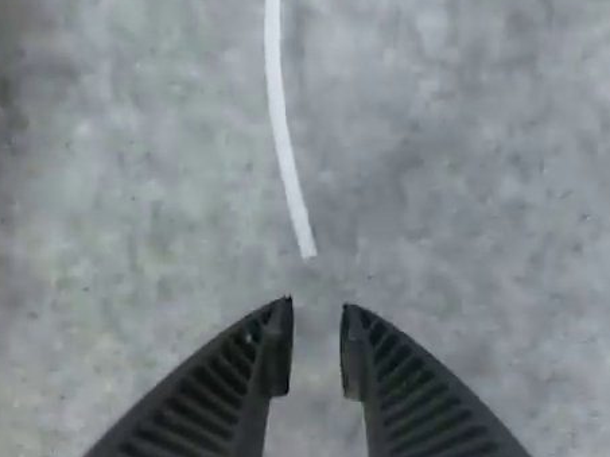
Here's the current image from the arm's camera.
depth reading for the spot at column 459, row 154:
14.2cm
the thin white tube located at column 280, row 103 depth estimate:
13.8cm
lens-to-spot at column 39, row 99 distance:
13.5cm
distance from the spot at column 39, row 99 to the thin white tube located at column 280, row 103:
5.1cm
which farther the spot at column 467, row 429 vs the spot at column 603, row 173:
The spot at column 603, row 173
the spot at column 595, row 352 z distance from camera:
14.7cm
